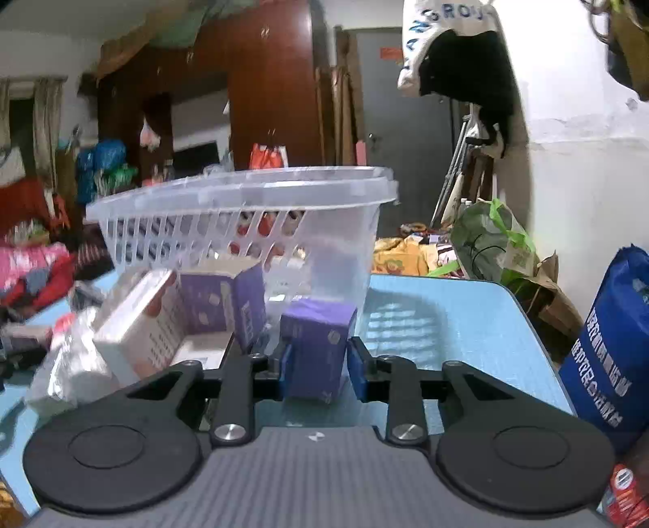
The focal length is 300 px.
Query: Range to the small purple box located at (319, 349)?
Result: 0.13m, roughly.
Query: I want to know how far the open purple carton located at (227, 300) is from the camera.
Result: 0.16m.
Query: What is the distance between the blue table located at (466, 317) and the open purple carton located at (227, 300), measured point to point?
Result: Roughly 0.22m in a straight line.
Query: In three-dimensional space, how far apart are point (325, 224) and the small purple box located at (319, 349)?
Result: I get 0.08m.
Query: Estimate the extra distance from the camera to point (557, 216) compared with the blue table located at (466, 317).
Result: That's about 0.44m.
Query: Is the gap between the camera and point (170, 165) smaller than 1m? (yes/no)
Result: no
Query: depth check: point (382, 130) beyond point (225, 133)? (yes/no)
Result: no
